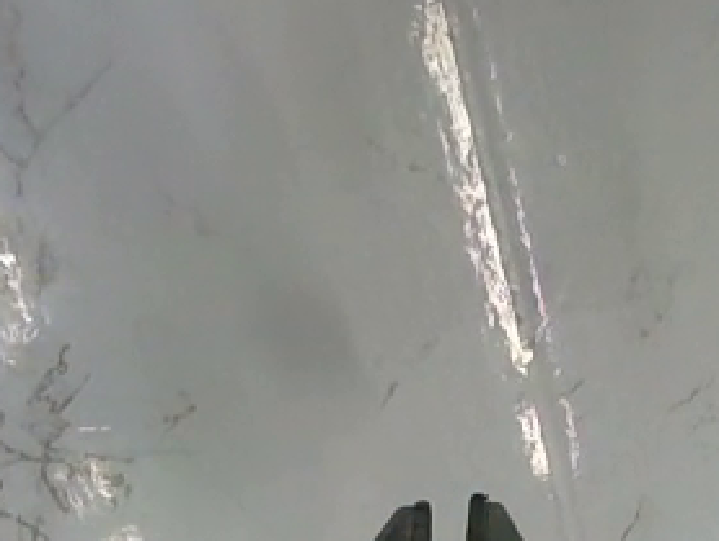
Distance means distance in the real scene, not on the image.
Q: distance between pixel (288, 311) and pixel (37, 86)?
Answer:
Straight line: 5.3 cm.
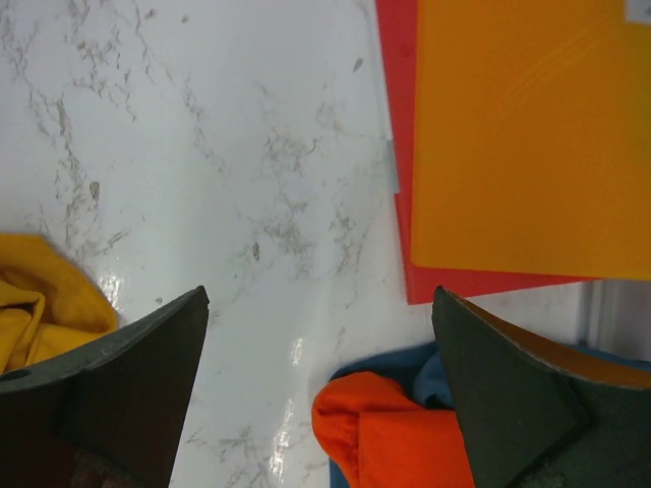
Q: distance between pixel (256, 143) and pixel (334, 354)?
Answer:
Straight line: 17.6 cm.
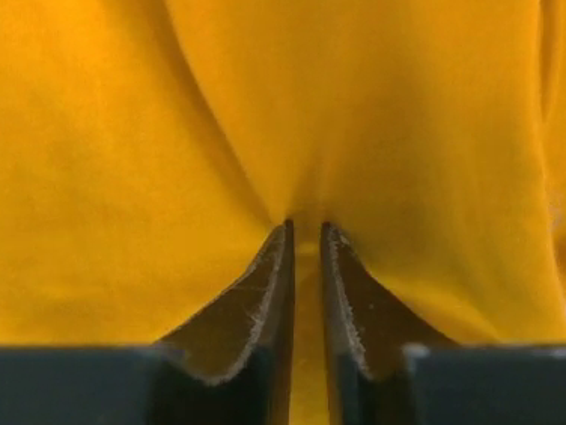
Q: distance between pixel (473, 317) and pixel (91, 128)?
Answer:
Straight line: 9.9 cm.
